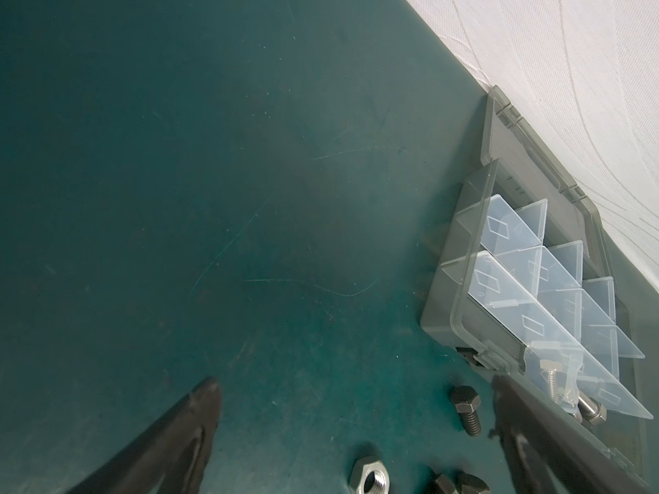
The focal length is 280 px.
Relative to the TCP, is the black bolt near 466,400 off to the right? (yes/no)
Yes.
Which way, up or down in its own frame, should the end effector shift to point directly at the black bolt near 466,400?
Down.
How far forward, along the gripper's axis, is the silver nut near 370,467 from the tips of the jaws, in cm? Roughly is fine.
About 4 cm.
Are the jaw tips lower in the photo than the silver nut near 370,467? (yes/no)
No.
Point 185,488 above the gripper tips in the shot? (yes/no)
No.
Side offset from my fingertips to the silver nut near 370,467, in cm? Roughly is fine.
Right: 1 cm.
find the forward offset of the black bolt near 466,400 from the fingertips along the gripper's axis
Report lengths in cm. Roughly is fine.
About 9 cm.
